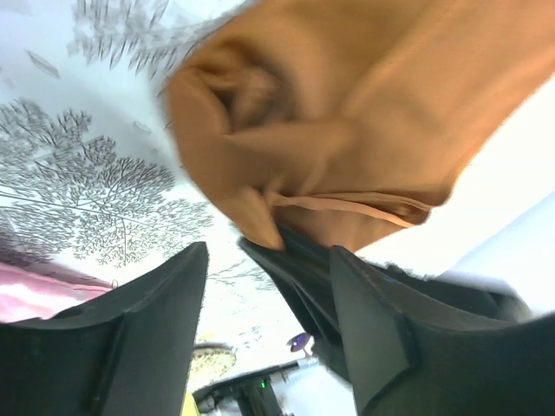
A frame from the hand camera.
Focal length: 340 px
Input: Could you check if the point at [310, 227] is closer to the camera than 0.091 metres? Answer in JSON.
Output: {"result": false}
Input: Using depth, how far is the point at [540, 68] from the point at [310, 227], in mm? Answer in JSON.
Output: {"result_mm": 184}
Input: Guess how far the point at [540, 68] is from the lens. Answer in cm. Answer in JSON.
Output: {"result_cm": 22}
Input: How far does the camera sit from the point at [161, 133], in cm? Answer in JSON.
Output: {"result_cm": 13}
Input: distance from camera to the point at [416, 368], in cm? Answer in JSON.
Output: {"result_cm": 6}
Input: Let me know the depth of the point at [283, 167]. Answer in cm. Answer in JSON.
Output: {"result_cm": 17}
